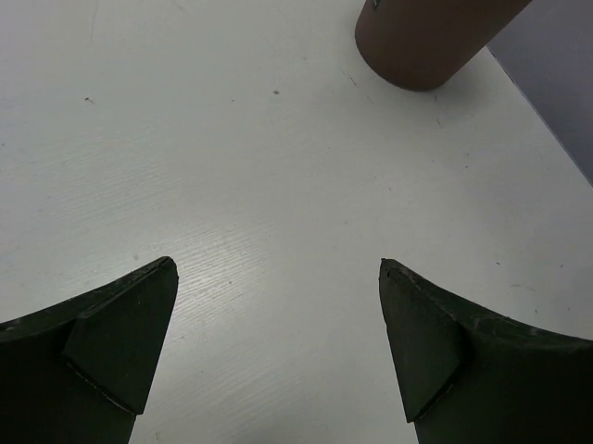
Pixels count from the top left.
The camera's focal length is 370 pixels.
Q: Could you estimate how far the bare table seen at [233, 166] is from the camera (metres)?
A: 0.391 metres
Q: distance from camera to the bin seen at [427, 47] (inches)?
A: 17.0 inches
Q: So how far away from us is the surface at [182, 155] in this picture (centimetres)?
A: 38.0 centimetres
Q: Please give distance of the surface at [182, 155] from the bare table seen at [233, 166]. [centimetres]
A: 5.4 centimetres
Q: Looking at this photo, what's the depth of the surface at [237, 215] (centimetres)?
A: 37.4 centimetres
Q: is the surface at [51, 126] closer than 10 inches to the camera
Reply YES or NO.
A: NO
